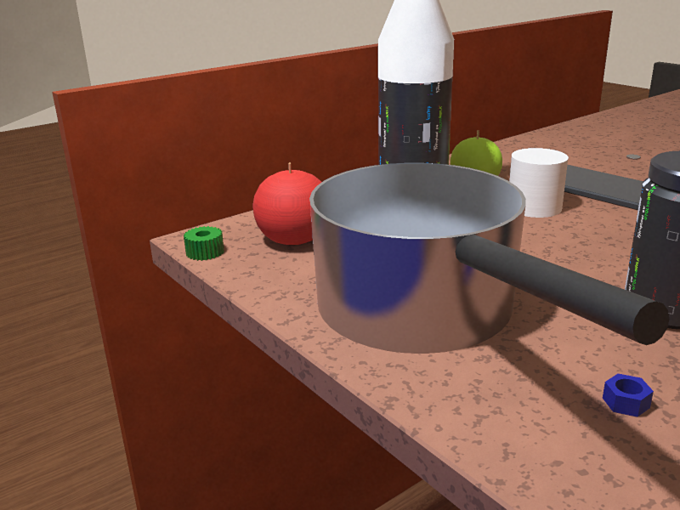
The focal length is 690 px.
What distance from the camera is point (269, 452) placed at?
122.5cm

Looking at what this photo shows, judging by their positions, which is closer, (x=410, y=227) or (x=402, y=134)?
(x=410, y=227)

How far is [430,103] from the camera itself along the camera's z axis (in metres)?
0.69

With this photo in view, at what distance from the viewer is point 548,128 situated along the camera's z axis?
3.509 feet

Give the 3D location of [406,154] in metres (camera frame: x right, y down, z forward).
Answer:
(0.068, -0.103, 0.707)

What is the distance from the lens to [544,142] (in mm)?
1004

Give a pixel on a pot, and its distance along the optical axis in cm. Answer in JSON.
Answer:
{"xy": [437, 271], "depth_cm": 48.4}

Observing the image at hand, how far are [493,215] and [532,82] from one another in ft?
2.74

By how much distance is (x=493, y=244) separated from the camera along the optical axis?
1.470 feet

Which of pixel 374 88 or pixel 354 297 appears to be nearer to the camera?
pixel 354 297

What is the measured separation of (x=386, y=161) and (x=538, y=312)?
0.24 m

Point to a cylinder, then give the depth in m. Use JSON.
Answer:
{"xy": [540, 179], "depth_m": 0.729}

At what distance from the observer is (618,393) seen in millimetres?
443

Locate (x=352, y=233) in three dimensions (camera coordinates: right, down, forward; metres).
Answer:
(0.009, -0.015, 0.490)

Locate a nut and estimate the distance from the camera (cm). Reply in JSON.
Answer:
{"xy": [627, 394], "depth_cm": 44.2}

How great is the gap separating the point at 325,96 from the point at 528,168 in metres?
0.41

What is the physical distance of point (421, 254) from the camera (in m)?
0.48

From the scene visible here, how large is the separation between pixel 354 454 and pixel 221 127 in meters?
0.74

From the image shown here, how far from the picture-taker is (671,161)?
0.51 meters

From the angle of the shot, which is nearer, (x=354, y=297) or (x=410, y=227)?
(x=354, y=297)

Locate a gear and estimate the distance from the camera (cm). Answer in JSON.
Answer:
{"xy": [203, 243], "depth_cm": 66.3}
